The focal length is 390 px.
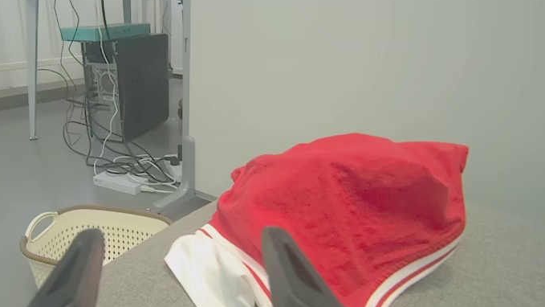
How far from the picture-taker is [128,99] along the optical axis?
1.486m

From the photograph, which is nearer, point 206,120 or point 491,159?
point 491,159

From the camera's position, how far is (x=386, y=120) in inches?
32.35

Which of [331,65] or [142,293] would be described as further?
[331,65]

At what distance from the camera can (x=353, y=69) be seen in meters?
0.828

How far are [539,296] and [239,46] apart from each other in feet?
2.460

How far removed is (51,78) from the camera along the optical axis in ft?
6.282

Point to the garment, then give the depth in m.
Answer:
[350,213], 0.308 m

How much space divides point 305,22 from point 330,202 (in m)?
0.616

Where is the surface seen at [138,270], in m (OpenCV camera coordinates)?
(-0.118, 0.103, 0.329)

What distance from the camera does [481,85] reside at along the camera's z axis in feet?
2.429

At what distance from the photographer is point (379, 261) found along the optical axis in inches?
12.07

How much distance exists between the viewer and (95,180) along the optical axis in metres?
1.242

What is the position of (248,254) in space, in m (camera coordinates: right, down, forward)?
(-0.018, 0.079, 0.309)

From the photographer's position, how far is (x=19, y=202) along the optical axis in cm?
105.3

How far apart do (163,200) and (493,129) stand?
769mm

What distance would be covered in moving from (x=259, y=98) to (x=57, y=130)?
3.878 ft

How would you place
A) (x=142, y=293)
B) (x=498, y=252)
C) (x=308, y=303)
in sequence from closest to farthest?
(x=308, y=303)
(x=142, y=293)
(x=498, y=252)
